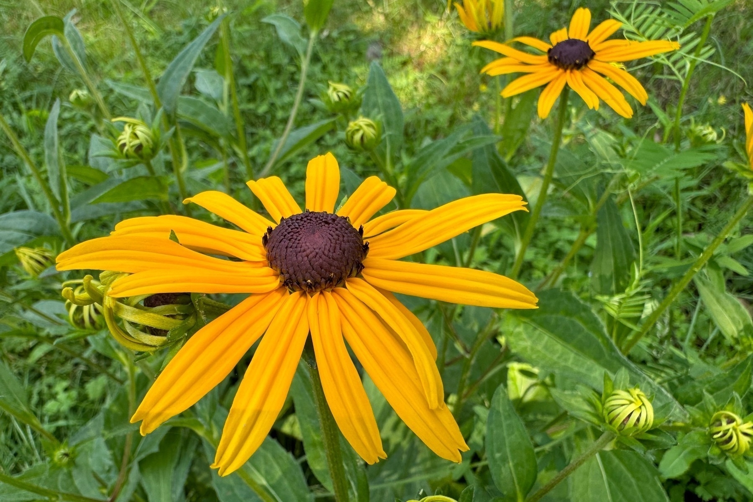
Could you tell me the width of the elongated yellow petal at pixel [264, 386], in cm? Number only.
0.9
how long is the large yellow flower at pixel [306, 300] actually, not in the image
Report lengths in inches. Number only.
3.7
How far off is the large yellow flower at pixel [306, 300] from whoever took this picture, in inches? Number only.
5.3
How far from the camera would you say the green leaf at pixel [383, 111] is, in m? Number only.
0.213
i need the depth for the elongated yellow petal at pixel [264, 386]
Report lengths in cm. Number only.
11.9
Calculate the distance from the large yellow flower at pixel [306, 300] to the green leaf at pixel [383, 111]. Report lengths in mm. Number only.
98
